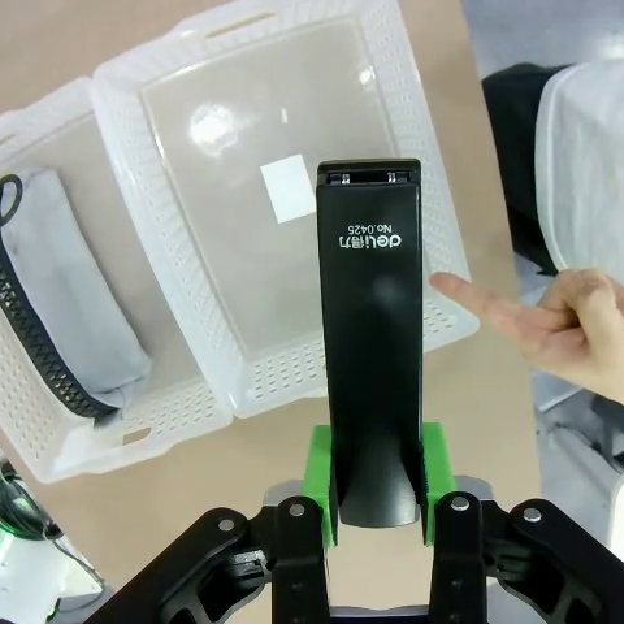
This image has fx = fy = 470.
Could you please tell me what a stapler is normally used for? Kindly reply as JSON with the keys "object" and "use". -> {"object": "stapler", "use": "fastening sheets of paper together with metal staples"}
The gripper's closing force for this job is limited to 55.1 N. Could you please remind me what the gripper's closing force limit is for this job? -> 55.1 N
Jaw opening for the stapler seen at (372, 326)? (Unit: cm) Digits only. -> 2.5
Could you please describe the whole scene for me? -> A gripper is holding an object above a tan table where two white plastic baskets sit side by side. One basket has a zipped pouch in it, and the other has a small white rectangle on its bottom. A person's hand reaches in from the right with a finger extended.
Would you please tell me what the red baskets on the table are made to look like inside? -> The baskets are actually white rather than red, with smooth bottoms and perforated sides.
